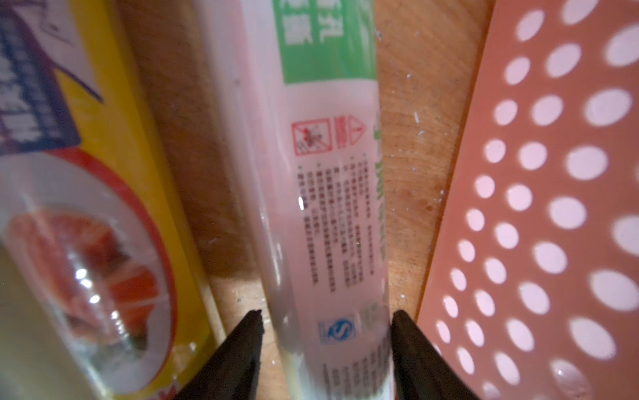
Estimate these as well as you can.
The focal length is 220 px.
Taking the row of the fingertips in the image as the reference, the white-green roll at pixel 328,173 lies above it.
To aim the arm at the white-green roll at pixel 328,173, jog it 0.2 cm to the right and 6.6 cm up.
